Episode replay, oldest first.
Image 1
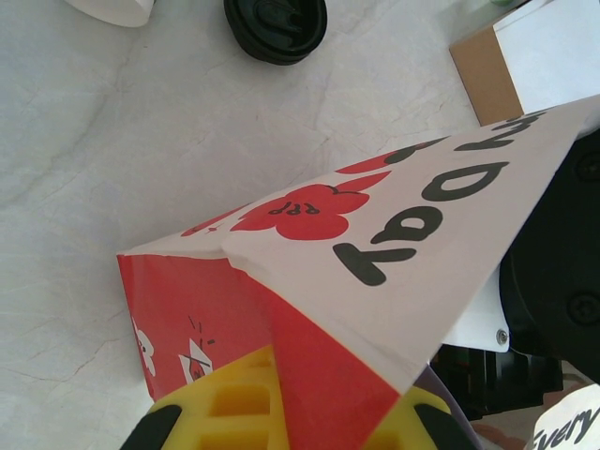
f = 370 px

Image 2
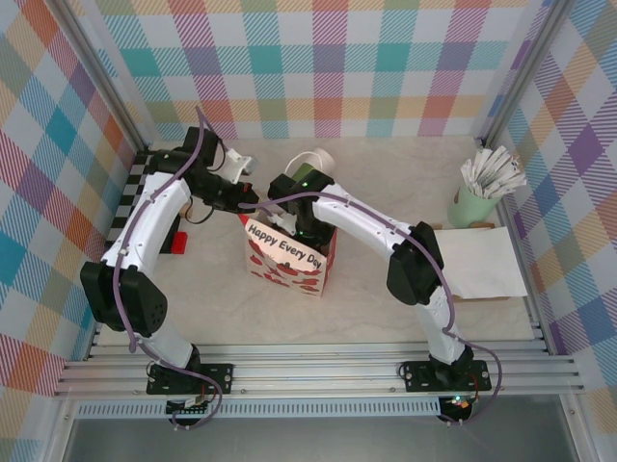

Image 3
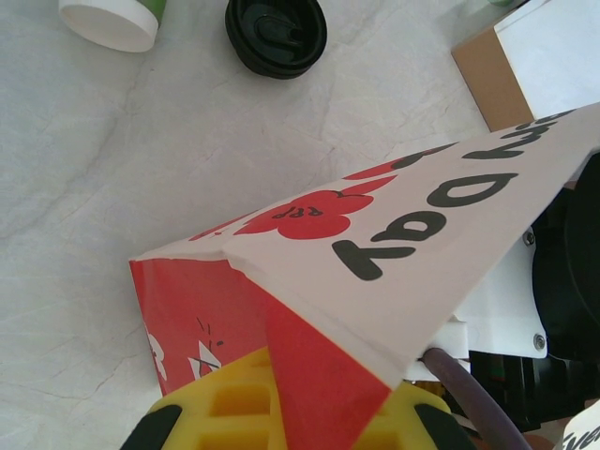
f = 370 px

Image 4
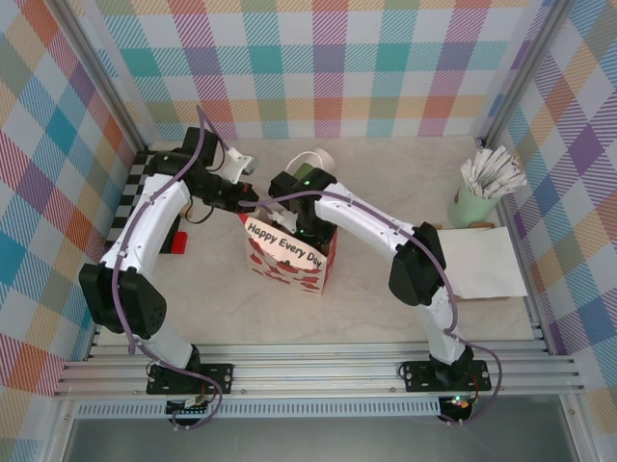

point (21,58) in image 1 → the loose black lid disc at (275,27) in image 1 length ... 195mm
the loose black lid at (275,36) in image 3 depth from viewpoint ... 330mm
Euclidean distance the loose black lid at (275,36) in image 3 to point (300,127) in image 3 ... 84mm
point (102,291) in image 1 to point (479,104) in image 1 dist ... 467mm
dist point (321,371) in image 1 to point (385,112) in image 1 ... 383mm
